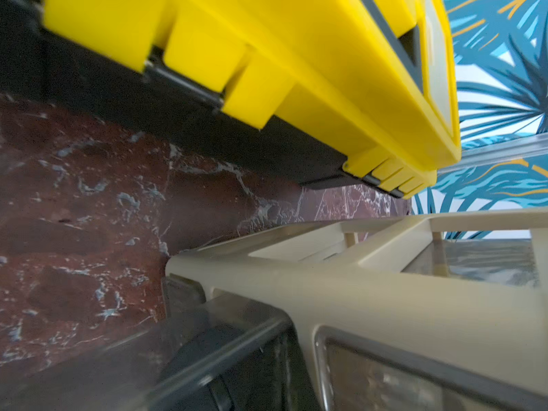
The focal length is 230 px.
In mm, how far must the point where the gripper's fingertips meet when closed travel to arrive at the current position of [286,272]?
24

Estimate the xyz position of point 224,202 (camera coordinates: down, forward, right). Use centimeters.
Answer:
(-0.3, 24.6, -5.2)

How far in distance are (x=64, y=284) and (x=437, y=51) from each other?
1.105 feet

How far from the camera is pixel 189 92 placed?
92mm

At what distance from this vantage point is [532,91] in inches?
15.25

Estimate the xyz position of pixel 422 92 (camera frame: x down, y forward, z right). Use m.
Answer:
(-0.069, 0.148, 0.098)

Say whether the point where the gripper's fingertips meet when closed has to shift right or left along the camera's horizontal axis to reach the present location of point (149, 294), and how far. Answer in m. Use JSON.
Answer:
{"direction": "left", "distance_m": 0.105}

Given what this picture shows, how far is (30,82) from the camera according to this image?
0.136 meters

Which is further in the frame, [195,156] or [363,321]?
[195,156]

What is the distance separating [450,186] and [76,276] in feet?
2.595

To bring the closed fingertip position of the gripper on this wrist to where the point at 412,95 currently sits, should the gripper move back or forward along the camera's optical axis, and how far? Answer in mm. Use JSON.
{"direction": "forward", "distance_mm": 29}

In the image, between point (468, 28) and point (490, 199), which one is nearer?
point (468, 28)

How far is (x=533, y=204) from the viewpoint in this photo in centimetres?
51.1

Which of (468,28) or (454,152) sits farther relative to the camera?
(468,28)

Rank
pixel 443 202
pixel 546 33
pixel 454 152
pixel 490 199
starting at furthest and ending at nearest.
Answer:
1. pixel 443 202
2. pixel 490 199
3. pixel 546 33
4. pixel 454 152

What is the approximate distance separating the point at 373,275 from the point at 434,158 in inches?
6.38

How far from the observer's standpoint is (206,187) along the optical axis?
0.235 meters

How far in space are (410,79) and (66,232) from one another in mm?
235

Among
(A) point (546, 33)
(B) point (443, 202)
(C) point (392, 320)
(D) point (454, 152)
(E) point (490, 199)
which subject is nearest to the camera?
(C) point (392, 320)

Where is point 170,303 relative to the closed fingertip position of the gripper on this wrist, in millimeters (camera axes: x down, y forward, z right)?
(22, 89, -85)

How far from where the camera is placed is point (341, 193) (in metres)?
0.402

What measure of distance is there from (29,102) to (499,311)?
0.255 metres

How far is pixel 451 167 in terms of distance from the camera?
628 mm

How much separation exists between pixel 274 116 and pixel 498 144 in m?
0.700

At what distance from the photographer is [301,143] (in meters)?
0.150

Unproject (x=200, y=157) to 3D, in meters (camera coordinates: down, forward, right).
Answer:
(-0.045, 0.233, -0.073)

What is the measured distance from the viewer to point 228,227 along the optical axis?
24.7 centimetres
